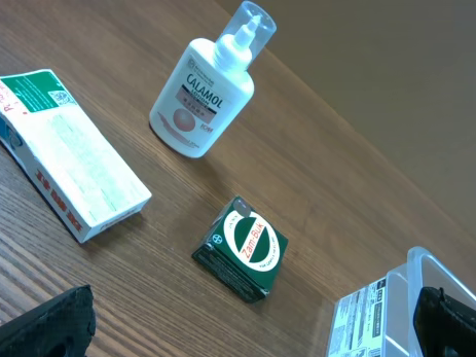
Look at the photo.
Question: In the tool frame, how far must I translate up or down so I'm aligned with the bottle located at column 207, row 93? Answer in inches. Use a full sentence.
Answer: For the arm to point straight at the bottle located at column 207, row 93, its up/down shift in the gripper's frame is 0.9 in up.

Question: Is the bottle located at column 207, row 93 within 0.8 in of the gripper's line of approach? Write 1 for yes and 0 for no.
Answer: 0

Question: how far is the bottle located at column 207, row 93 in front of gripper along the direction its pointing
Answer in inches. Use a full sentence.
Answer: Only counting the approach direction, the bottle located at column 207, row 93 is forward of the fingertip plane by 7.7 in.

